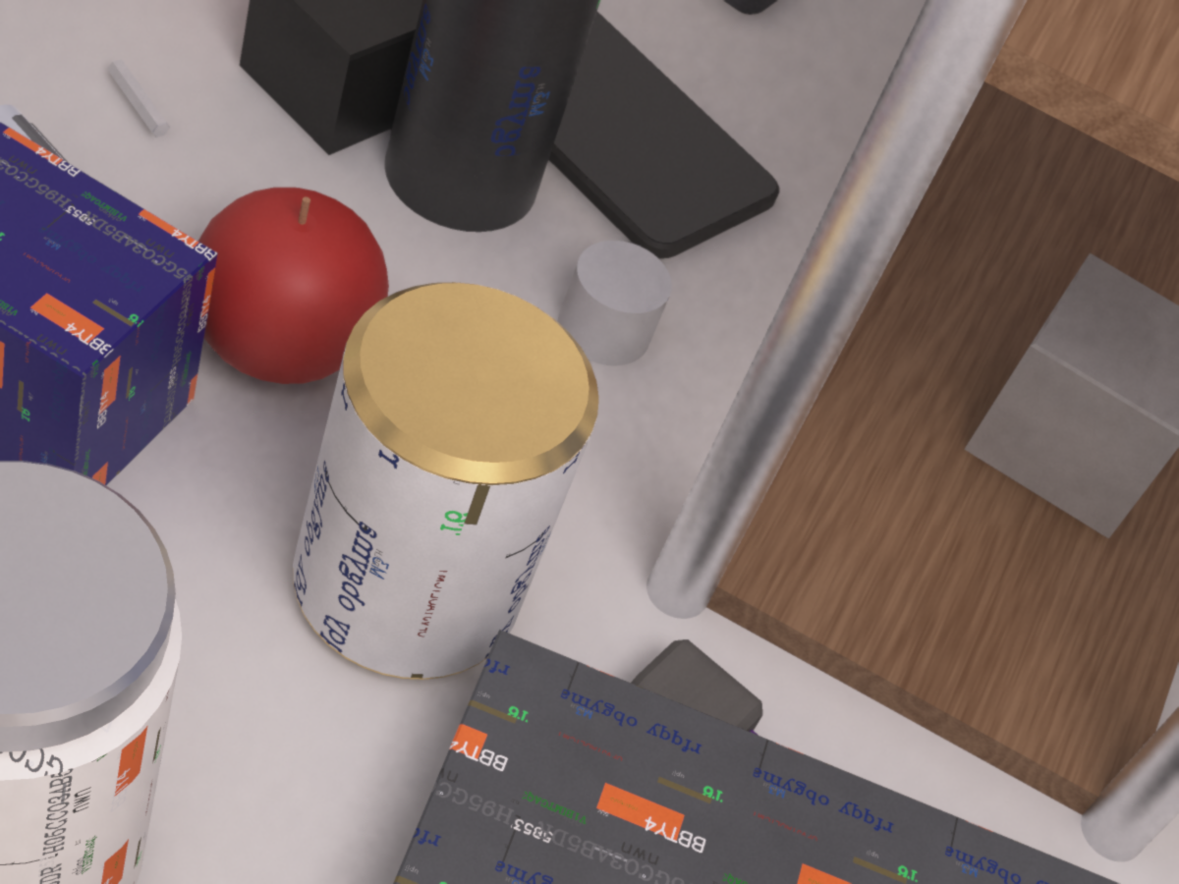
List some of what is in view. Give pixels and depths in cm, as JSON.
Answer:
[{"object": "can", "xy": [440, 476], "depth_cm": 55.2}]

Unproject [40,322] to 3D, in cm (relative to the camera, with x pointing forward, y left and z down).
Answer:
(59.1, 16.0, -3.5)

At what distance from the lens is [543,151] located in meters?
0.748

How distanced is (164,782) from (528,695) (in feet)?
0.357

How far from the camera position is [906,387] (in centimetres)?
75.2

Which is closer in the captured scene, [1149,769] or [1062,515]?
[1149,769]

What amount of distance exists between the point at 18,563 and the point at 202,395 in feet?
0.726

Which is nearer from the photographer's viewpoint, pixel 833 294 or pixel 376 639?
pixel 833 294

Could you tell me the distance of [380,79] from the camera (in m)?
0.755

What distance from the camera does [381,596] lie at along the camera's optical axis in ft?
1.964

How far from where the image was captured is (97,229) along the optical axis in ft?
2.031

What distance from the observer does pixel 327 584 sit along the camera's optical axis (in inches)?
24.08

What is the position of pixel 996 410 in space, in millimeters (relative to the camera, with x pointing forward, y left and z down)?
(720, -145, -11)

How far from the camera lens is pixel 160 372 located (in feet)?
2.094

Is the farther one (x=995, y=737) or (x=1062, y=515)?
(x=1062, y=515)

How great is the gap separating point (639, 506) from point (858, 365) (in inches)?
4.33

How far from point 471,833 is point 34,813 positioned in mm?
133

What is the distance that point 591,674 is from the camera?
1.975ft
